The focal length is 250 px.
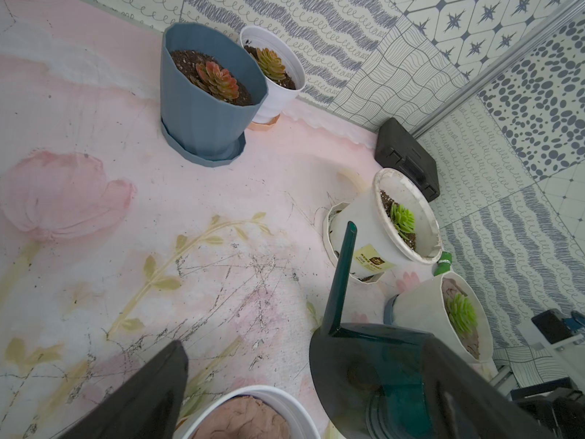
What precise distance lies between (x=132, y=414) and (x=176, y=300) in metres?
0.252

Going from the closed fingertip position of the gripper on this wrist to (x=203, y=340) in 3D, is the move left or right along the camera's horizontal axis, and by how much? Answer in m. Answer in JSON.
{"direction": "left", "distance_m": 0.109}

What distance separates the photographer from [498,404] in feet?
0.203

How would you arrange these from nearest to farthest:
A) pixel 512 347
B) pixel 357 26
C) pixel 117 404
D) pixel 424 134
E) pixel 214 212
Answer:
pixel 117 404 → pixel 214 212 → pixel 357 26 → pixel 512 347 → pixel 424 134

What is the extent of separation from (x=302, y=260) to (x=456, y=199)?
0.657m

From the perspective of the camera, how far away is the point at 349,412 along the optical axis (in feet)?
1.063

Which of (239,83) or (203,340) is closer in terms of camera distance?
(203,340)

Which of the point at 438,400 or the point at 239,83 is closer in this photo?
the point at 438,400

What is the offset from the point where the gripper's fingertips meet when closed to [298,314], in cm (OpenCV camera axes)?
(0.5, 8.7, 28.4)

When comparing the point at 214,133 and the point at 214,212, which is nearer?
the point at 214,133

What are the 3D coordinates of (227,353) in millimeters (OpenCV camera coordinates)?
(-78, 151, 306)

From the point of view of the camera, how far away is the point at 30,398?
0.708 feet

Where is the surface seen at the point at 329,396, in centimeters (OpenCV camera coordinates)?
(5.1, 22.3, 33.5)

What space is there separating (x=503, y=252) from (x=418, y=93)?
1.683 ft

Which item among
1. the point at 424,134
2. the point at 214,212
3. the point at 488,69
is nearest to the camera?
the point at 214,212

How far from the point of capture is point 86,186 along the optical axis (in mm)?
300

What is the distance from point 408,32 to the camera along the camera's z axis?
576 millimetres

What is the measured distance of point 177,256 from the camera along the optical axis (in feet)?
1.051

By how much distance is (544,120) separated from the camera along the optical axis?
2.025 feet

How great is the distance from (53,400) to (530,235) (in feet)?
3.088

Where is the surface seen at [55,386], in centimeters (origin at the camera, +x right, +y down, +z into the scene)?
(-20.3, 13.5, 22.5)

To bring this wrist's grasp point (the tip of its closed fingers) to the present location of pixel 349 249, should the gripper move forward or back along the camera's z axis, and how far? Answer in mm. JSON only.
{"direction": "forward", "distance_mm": 185}

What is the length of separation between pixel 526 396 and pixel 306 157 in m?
0.523

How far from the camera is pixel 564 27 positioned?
1.957 feet

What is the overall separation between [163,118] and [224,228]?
0.174 metres

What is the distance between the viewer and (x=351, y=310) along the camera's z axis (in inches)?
17.28

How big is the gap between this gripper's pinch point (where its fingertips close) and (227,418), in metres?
0.160
